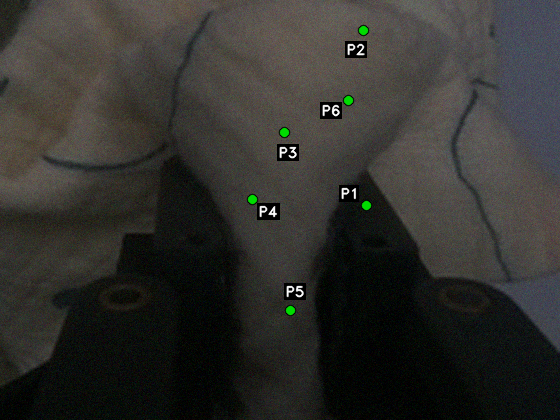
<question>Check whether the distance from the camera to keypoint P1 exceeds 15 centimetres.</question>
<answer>no</answer>
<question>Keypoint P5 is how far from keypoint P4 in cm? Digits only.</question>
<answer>1.7</answer>
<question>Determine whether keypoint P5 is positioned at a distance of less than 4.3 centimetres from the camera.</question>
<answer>no</answer>
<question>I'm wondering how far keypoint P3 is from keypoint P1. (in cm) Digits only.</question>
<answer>1.7</answer>
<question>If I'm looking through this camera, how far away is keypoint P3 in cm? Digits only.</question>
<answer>9.2</answer>
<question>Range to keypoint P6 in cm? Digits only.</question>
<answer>9.3</answer>
